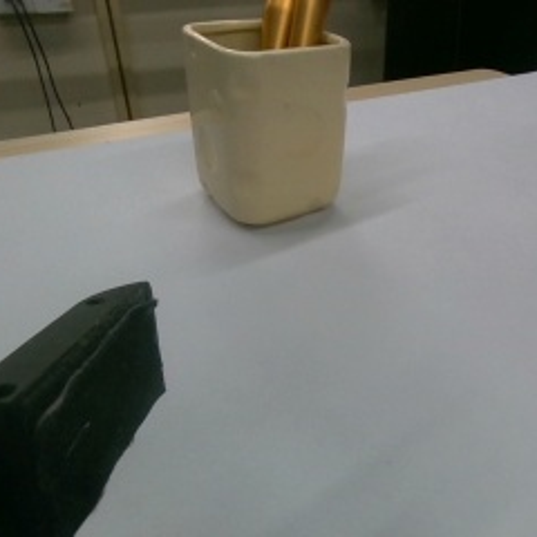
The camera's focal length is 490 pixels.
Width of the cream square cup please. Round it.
roughly 9 cm
